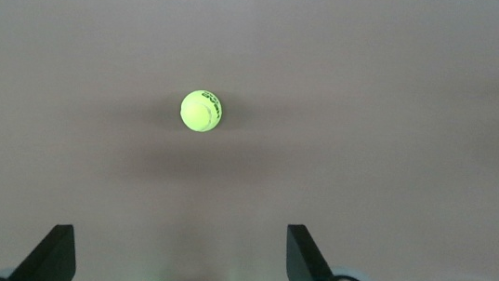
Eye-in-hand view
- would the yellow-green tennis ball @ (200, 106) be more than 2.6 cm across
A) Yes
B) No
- A
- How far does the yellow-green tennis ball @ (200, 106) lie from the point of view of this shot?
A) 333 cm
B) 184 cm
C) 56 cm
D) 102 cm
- C
